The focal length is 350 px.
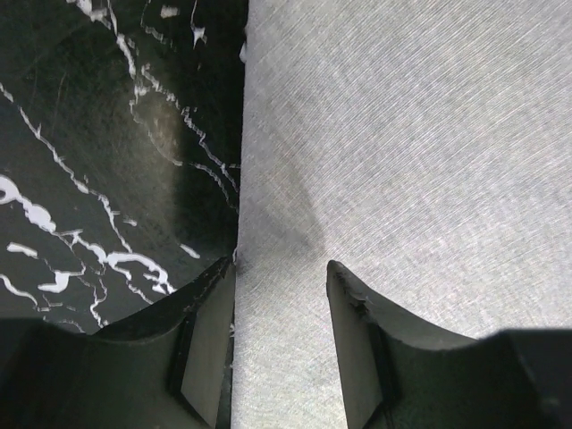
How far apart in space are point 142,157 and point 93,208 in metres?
0.03

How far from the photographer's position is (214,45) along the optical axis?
11.6 cm

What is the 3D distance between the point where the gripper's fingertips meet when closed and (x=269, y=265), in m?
0.02

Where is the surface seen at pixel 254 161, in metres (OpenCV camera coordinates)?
(-0.013, -0.022, 0.137)

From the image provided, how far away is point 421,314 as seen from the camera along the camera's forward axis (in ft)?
0.64

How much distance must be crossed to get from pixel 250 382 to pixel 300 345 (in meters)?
0.04

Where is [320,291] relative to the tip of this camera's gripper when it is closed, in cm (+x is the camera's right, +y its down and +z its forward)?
(1.9, 1.8, 2.8)

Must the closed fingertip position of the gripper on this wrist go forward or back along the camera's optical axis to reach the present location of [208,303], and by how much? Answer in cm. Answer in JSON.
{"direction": "back", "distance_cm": 5.5}

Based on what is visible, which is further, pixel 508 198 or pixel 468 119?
pixel 508 198

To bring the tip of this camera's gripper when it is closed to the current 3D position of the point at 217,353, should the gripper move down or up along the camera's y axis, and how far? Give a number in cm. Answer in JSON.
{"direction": "down", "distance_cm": 2.2}

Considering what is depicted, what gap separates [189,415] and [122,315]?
11.1cm

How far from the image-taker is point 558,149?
154mm

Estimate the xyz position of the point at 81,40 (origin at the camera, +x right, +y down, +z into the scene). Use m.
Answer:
(-0.066, -0.057, 0.110)

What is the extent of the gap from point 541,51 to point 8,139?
198 millimetres

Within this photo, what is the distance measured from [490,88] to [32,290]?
213 mm

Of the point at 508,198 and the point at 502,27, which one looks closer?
the point at 502,27

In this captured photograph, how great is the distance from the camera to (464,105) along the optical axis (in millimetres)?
137

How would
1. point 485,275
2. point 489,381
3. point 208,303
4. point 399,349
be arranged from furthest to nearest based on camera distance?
1. point 485,275
2. point 208,303
3. point 399,349
4. point 489,381

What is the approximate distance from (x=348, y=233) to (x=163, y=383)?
0.378 feet

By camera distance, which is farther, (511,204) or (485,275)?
(485,275)

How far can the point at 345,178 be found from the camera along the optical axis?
0.15m

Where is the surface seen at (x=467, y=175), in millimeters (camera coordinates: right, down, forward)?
(81, -19, 154)

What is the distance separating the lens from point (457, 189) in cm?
15.7

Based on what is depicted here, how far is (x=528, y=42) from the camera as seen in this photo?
12.8 cm

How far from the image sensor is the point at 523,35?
0.414 ft

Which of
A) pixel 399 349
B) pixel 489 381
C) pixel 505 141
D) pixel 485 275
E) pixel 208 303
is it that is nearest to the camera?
pixel 489 381

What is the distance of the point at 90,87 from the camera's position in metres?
0.12
